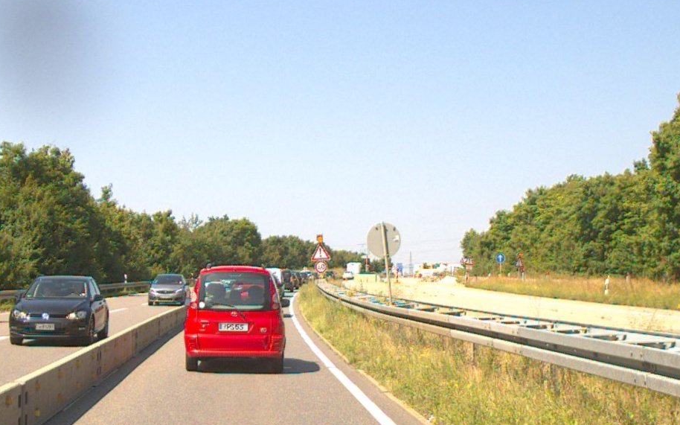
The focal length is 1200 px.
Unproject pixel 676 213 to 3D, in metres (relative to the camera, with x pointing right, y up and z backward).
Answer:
(16.88, -0.10, -61.83)

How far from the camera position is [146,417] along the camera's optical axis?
42.9 feet

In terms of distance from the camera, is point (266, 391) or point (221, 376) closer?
point (266, 391)

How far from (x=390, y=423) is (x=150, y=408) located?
2933 millimetres

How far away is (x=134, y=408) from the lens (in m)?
13.6

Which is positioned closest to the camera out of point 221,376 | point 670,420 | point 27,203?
point 670,420

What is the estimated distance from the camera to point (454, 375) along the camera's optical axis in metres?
15.4

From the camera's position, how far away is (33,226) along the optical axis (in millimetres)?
66851

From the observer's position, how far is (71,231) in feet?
236

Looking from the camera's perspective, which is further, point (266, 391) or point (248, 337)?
point (248, 337)

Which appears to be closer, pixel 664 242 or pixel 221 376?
pixel 221 376

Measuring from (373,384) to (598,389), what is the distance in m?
6.23

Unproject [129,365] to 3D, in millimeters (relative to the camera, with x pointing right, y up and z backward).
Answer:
(-3559, -2459, -20104)

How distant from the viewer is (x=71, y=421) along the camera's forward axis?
486 inches

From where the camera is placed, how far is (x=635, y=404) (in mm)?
9963

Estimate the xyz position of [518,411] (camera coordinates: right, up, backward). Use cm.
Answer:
(167, -178, -1133)

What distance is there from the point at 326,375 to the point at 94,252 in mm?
60413

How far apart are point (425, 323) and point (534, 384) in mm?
6797

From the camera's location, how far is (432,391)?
555 inches

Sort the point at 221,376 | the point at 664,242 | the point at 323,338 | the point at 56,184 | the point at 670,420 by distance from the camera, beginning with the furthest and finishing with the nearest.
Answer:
1. the point at 56,184
2. the point at 664,242
3. the point at 323,338
4. the point at 221,376
5. the point at 670,420

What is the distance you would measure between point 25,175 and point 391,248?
4962 cm

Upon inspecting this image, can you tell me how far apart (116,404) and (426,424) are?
387 cm

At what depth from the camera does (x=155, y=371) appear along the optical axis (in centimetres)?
1872
